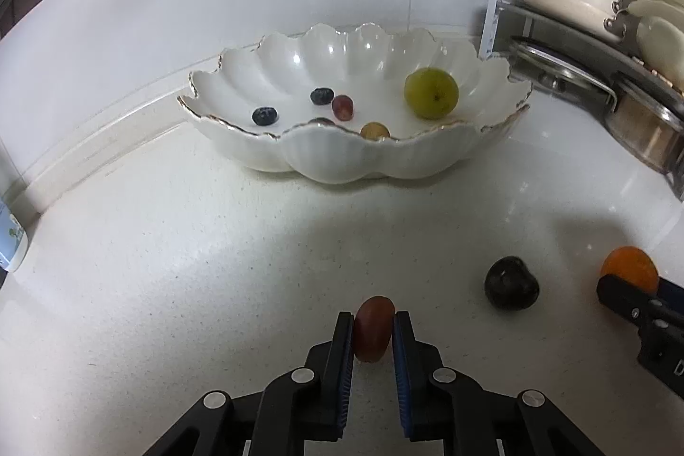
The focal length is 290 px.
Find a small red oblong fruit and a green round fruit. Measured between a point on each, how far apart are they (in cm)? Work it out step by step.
Small red oblong fruit: at (371, 333), depth ≈ 11.4 cm
Green round fruit: at (429, 89), depth ≈ 21.6 cm
Difference in the image plane ≈ 17.3 cm
Depth difference = 21.6 − 11.4 = 10.2 cm
Total distance = √(difference in the image plane² + depth difference²) = √(17.3² + 10.2²) = 20.1 cm
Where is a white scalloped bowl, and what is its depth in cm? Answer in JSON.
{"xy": [366, 65], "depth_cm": 29.4}
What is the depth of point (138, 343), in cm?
11.9
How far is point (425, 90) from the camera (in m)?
0.217
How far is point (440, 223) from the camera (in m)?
0.178
